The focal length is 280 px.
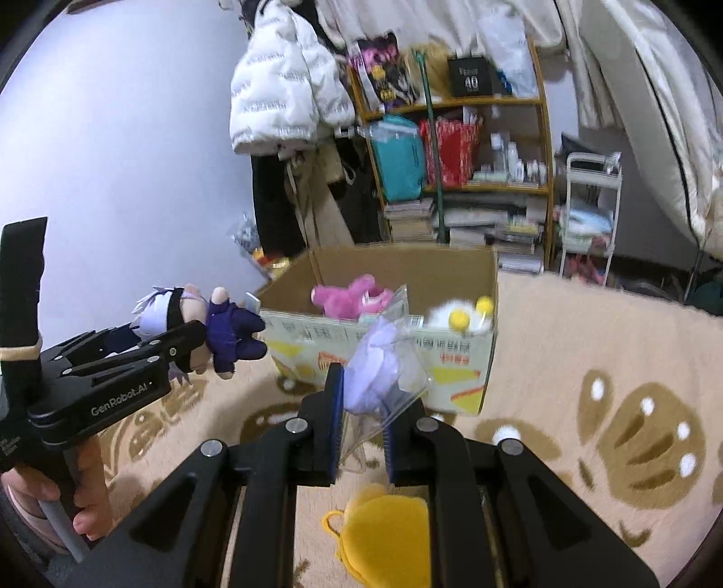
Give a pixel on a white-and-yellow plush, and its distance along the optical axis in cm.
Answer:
[461, 316], 19.1 cm

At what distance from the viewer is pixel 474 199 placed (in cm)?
97.0

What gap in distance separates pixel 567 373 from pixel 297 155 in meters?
1.09

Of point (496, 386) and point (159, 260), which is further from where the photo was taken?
point (159, 260)

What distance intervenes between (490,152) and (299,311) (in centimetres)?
99.9

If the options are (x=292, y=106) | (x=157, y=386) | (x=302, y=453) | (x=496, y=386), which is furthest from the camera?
(x=292, y=106)

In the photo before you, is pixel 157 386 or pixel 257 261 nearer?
pixel 157 386

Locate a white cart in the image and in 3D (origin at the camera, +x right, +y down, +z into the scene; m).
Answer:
[588, 217], at (0.743, -0.272, 0.655)

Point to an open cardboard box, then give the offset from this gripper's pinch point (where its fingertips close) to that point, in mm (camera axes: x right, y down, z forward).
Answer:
[470, 280], offset (130, -60, 185)

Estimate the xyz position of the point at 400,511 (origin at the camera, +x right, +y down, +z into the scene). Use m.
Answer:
(0.028, 0.149, 0.155)

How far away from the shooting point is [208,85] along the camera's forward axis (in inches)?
33.99

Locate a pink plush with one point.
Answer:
(353, 296)

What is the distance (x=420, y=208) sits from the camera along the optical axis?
1.02 metres

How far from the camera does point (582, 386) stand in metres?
0.23

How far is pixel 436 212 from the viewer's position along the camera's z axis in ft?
3.46

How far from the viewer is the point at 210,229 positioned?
1090mm

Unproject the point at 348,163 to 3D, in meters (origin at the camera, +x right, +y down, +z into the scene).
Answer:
(-0.053, -0.605, 1.126)

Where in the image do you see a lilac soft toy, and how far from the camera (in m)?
[375, 371], 0.098 m

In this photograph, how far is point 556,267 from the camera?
0.91m

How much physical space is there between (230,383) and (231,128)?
772 mm

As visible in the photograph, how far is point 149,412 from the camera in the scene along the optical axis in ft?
1.11

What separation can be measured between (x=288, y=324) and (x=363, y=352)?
16.5 cm
